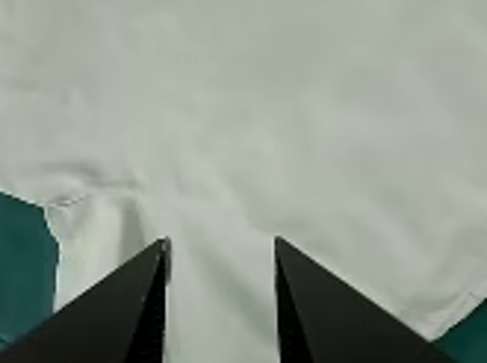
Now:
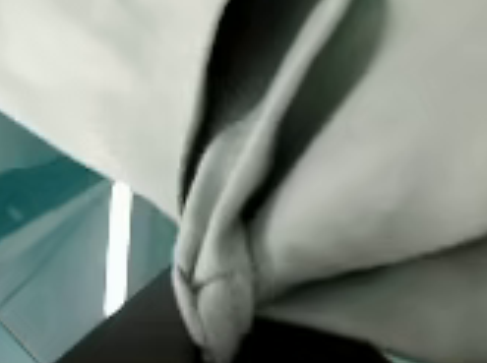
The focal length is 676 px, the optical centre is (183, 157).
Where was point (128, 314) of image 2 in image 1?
on the gripper
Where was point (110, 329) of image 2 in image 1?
on the gripper
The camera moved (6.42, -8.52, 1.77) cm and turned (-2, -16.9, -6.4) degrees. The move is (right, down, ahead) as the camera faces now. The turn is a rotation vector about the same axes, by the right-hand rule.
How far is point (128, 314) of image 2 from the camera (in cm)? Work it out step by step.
Same point in image 1: it moves with the camera, so can't triangulate
Depth by eye ~ 12.2 cm
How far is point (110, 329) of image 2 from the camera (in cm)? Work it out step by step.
Same point in image 1: it moves with the camera, so can't triangulate
Depth by eye ~ 11.7 cm
